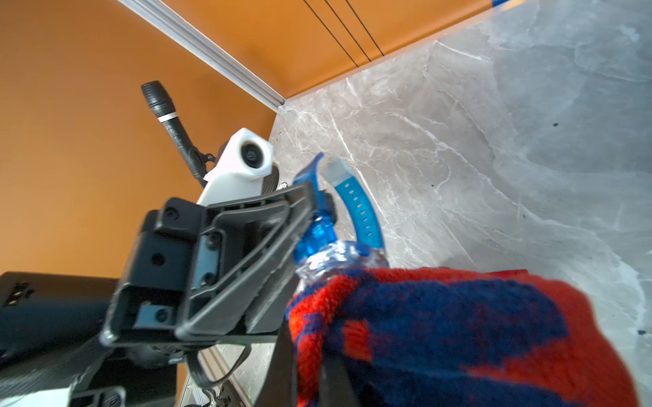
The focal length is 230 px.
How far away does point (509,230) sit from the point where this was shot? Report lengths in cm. Close to 25.8 centimeters.
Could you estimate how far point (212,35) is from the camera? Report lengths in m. Point (212,35) sits about 0.620 meters away.
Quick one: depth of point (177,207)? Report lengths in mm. Somewhere near 133 millimeters.
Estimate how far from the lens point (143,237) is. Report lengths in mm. The camera is 122 millimeters from point (143,237).
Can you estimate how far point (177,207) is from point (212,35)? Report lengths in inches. About 26.5 inches, straight-line.
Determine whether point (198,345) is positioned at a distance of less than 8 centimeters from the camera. no
